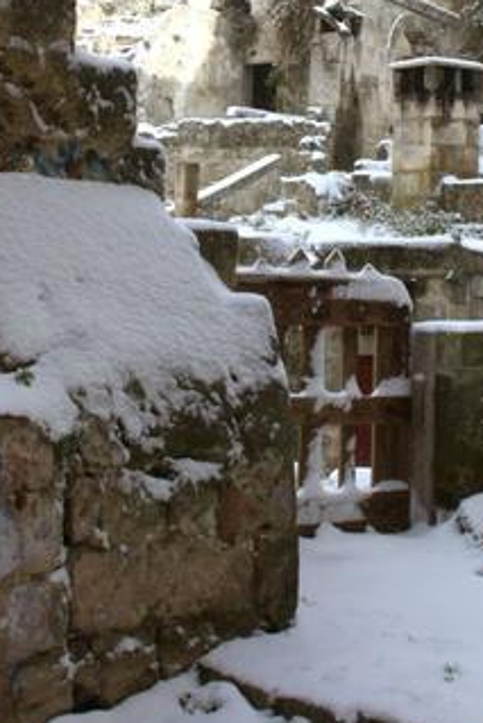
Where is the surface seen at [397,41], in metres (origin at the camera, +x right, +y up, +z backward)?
(2.85, 5.81, -26.56)

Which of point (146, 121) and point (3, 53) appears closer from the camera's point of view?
point (3, 53)

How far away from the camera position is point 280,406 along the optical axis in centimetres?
490

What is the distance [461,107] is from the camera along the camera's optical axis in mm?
17972

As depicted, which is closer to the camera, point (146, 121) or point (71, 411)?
point (71, 411)

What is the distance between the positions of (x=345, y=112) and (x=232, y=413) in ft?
70.4

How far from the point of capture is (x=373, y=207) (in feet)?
62.2

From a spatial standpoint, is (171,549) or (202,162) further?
(202,162)

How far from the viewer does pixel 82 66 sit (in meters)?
5.01

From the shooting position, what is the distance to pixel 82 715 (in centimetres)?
436

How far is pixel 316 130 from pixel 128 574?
20.4m

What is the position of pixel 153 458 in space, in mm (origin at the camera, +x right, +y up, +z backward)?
(-264, -287, -4544)

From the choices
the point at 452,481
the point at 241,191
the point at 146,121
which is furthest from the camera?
the point at 146,121

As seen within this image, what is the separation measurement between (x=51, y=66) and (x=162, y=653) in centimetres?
192

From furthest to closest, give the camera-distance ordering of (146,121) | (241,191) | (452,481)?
(146,121) → (241,191) → (452,481)

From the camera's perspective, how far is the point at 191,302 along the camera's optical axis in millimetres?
4927

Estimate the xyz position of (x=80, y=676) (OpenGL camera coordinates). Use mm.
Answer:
(-453, -883, -4379)

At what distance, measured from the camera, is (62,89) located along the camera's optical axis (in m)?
4.96

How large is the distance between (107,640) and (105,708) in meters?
0.19

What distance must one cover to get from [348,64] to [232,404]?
22158 millimetres

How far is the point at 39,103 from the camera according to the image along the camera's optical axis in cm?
494

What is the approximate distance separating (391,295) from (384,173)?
46.2ft

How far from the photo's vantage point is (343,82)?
2614 centimetres
